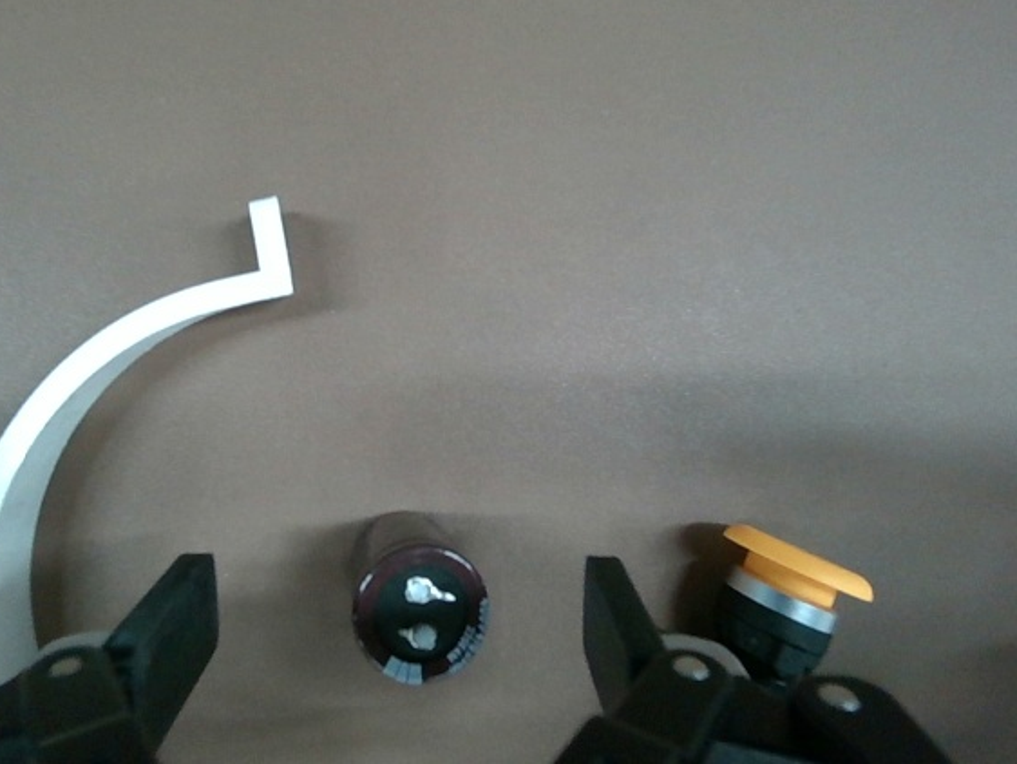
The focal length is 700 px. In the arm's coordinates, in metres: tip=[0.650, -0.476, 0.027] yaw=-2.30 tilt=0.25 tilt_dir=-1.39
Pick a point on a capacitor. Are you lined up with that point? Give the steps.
Capacitor: pixel (420, 618)
Where the gripper would land: (399, 602)
Offset right in the image ≈ 0.002 m
Offset up in the image ≈ 0.001 m
Image right, in the arm's axes = (cos(yaw), sin(yaw)) = (cos(-2.30), sin(-2.30)) = (-0.666, -0.746)
Image up, in the arm's axes = (-sin(yaw), cos(yaw)) = (0.746, -0.666)
Move = offset right × image right + offset up × image up = 0.002 × (-0.666, -0.746) + 0.001 × (0.746, -0.666) = (-0.001, -0.002) m
Target = tip + move = (0.650, -0.476) + (-0.001, -0.002) = (0.649, -0.478) m
Distance to move = √((-0.001)² + (-0.002)²) = 0.002 m
Lined up (within 0.02 m)? 0.002 < 0.02, so yes
